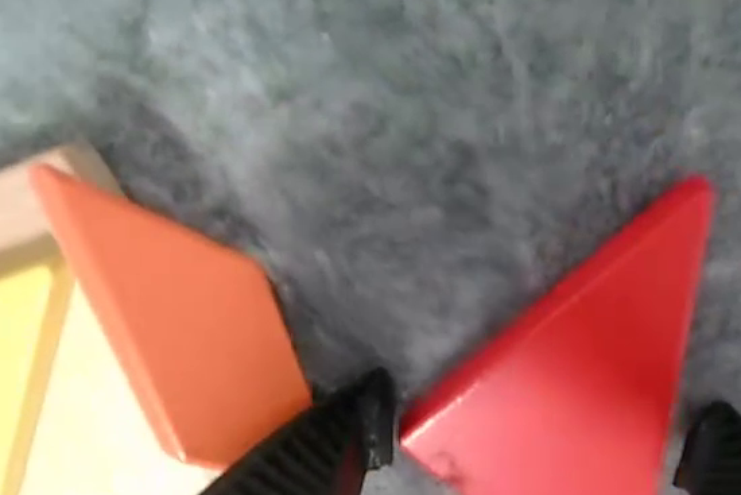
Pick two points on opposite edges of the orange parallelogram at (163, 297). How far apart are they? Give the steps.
True size: about 2.5 cm
Endpoints: (102, 329), (244, 257)
Size in the image = sqrt((244 - 102)^2 + (329 - 257)^2) = 159 px
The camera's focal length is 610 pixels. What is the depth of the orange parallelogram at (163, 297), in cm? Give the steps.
Distance from the camera = focal length * true size / size in the image = 610 * 2.5 / 159 = 9.6 cm
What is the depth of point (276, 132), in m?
0.101
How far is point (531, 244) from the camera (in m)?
0.107
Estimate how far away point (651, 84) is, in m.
0.094
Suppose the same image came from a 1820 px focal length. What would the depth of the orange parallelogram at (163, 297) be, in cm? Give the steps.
Distance from the camera = focal length * true size / size in the image = 1820 * 2.5 / 159 = 28.6 cm
